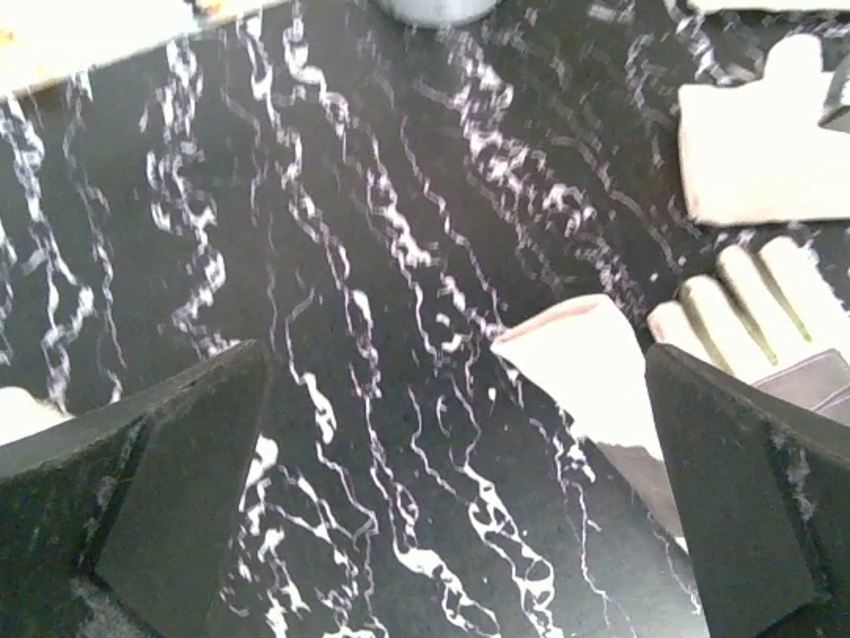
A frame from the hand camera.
In order to align with the glove located at (759, 162), should the arm translate left or right?
=> right
Ignoring left-right and up-down, how far ahead of the fingers along the tool axis is the glove located at (759, 162)? A rough figure will do.
=> ~32 centimeters
